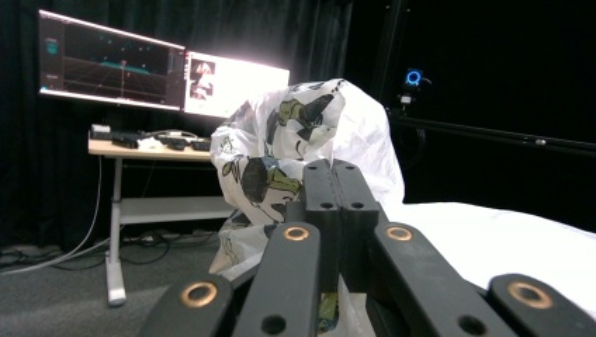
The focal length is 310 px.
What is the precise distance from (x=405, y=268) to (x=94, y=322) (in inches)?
62.52

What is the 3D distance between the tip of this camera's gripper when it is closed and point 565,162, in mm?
1144

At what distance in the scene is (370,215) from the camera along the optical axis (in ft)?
0.27

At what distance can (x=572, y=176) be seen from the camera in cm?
91.1

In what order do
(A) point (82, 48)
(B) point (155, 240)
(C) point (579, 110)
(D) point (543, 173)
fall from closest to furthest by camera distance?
(C) point (579, 110) → (D) point (543, 173) → (A) point (82, 48) → (B) point (155, 240)

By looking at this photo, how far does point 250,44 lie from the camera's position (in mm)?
2000

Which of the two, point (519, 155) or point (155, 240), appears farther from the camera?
point (155, 240)

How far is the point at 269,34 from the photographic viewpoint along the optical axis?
2059mm

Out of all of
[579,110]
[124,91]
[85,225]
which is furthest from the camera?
[85,225]

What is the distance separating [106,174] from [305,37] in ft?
5.23

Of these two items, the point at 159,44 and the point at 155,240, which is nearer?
the point at 159,44

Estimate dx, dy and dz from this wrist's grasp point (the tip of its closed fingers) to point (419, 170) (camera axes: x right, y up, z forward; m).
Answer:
(0.542, -0.001, 1.267)

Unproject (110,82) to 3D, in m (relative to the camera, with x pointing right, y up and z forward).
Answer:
(-0.893, 0.414, 1.440)

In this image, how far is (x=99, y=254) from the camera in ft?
5.58

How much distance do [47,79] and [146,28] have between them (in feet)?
1.91

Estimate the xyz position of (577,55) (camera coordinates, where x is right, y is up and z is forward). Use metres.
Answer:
(0.834, 0.340, 0.905)

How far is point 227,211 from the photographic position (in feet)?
6.34

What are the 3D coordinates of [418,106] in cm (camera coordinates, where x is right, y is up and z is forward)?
(54.1, 28.3, 136.4)

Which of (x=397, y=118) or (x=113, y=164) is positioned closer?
(x=397, y=118)

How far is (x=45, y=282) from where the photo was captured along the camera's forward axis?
1417 millimetres

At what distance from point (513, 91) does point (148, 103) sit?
63.05 inches

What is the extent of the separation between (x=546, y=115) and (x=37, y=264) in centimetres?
228.8

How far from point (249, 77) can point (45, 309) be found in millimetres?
1438

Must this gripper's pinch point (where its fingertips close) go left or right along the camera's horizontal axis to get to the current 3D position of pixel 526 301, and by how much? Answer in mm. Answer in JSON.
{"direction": "right", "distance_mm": 30}

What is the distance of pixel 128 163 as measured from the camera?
5.319 feet

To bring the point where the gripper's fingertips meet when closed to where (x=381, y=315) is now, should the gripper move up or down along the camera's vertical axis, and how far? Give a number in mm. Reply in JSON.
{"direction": "down", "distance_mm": 28}

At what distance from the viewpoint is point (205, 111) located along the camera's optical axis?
1716 millimetres
